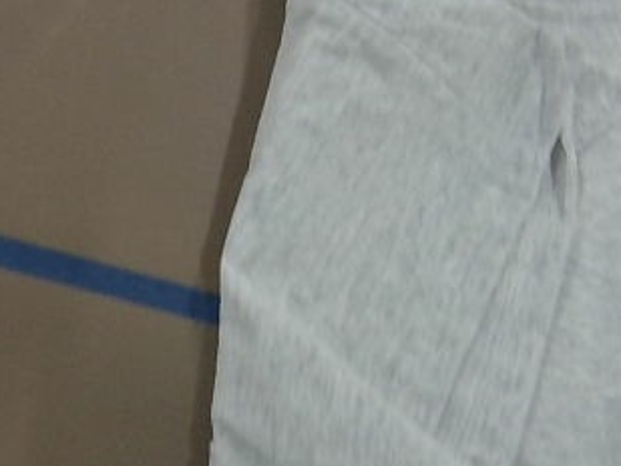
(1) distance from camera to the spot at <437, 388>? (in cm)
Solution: 31.3 cm
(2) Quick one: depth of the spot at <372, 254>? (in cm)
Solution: 32.2 cm
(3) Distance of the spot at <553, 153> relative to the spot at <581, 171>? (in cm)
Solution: 1.2 cm
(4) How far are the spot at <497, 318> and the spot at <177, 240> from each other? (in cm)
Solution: 11.2 cm
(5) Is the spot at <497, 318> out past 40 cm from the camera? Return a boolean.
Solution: false
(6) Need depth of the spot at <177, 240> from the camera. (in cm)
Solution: 31.3 cm
